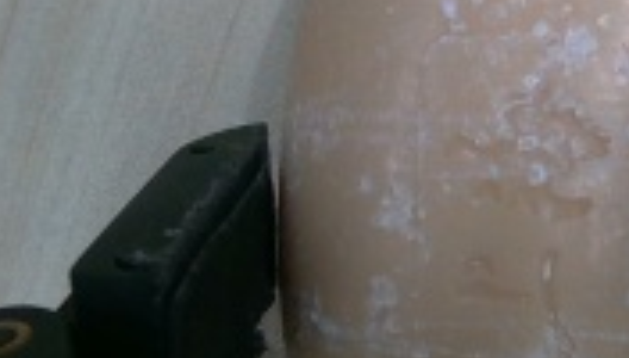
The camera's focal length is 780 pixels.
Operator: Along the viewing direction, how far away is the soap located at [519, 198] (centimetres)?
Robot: 7.3cm
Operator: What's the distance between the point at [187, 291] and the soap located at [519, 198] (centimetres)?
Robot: 3.1cm
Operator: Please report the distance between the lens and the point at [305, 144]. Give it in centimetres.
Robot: 8.4cm
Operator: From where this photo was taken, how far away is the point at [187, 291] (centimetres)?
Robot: 7.1cm
